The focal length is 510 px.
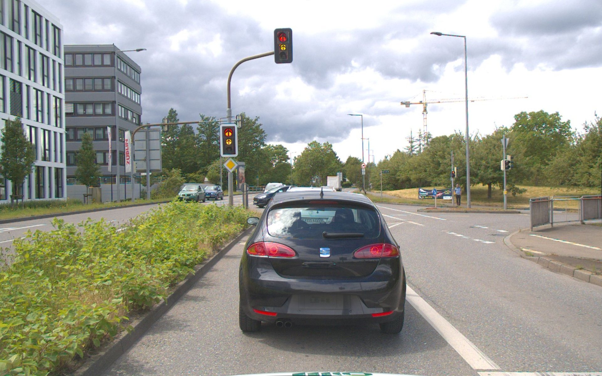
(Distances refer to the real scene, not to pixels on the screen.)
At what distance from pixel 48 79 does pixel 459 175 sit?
41.4 metres

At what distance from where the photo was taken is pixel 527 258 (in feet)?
36.2

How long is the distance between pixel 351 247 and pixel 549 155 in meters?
64.3

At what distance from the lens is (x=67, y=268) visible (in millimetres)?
5990

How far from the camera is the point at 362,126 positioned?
219ft

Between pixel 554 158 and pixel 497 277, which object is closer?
pixel 497 277

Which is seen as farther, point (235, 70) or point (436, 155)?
point (436, 155)

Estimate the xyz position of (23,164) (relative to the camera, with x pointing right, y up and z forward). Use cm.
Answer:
(-1932, 137, 3466)

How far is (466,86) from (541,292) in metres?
25.6

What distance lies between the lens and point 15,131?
113ft

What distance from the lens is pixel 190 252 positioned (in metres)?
7.93

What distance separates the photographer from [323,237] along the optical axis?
4.95 m

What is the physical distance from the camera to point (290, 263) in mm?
4864

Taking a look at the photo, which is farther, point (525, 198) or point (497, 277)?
point (525, 198)

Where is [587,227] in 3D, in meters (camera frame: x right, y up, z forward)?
(9.90, -1.42, 17.79)

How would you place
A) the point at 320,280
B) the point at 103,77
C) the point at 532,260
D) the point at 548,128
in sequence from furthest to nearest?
the point at 103,77, the point at 548,128, the point at 532,260, the point at 320,280

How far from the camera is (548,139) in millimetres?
65073

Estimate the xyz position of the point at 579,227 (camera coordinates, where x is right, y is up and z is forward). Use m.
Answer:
(9.65, -1.42, 17.87)

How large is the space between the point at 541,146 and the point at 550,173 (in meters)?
9.90

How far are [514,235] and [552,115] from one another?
5479cm

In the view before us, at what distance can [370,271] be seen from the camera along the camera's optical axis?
479cm

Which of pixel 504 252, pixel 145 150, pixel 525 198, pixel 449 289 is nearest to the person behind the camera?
pixel 449 289

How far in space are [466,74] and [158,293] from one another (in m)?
29.1
